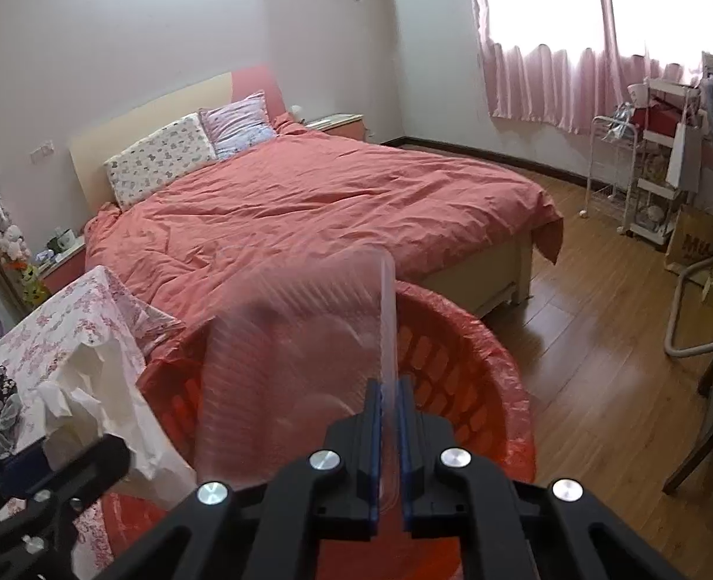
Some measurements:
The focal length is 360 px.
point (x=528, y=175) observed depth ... 7.2 feet.
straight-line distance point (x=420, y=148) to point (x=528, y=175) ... 3.6 feet.
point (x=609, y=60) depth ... 4.2 feet.
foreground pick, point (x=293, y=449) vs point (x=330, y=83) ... Point (x=293, y=449).
